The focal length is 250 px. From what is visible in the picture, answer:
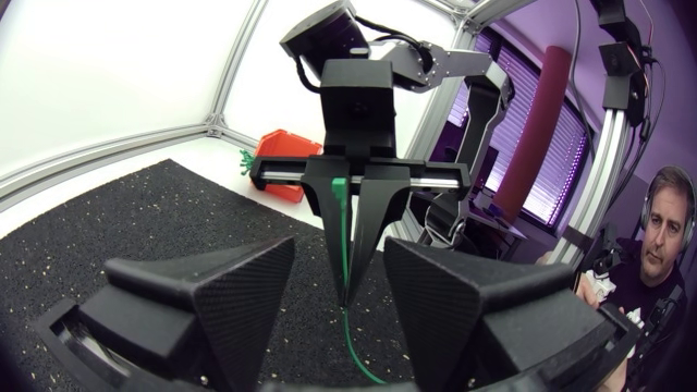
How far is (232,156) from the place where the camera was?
713 mm

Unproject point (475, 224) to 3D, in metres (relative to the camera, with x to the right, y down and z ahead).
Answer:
(1.114, 0.383, 1.766)

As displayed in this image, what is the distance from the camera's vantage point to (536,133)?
1.745 meters

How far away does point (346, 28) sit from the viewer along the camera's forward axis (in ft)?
0.545

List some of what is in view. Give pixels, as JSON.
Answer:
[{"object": "tie", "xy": [343, 245]}]

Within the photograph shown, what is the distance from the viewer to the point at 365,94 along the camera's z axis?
13.3 centimetres

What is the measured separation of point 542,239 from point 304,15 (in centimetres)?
389.9

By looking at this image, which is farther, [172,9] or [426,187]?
[172,9]

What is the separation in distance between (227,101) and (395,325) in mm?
873

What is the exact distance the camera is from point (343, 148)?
16.4 cm

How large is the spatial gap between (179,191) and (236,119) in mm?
514

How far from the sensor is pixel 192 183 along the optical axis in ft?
1.442

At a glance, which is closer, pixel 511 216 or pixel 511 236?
pixel 511 236

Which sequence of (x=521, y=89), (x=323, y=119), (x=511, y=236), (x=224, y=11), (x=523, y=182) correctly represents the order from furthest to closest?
(x=521, y=89), (x=523, y=182), (x=511, y=236), (x=224, y=11), (x=323, y=119)

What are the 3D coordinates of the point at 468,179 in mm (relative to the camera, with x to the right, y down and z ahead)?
(94, 1, 161)

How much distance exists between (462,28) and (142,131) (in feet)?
3.441

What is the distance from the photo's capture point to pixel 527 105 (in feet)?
7.476

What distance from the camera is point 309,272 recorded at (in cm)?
35.8
